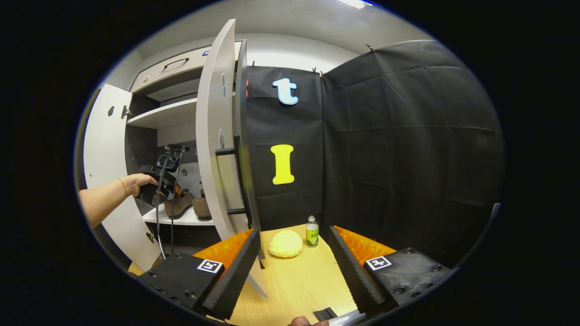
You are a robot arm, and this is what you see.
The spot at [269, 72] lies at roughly 958 mm from the camera.
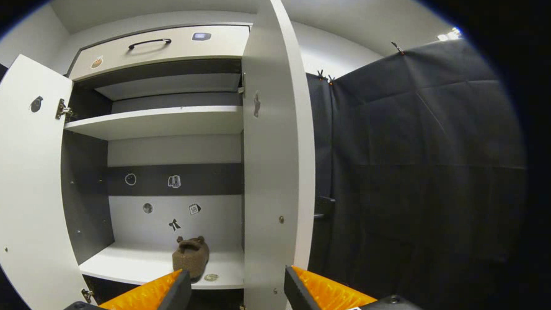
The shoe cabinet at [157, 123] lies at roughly 443 mm from the camera.
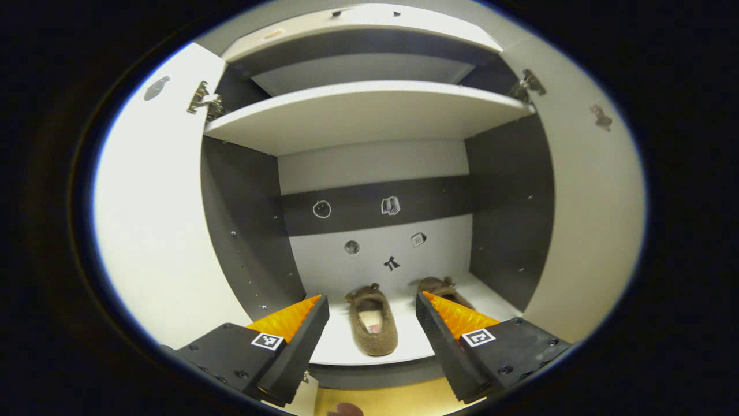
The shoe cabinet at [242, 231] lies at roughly 250 mm from the camera.
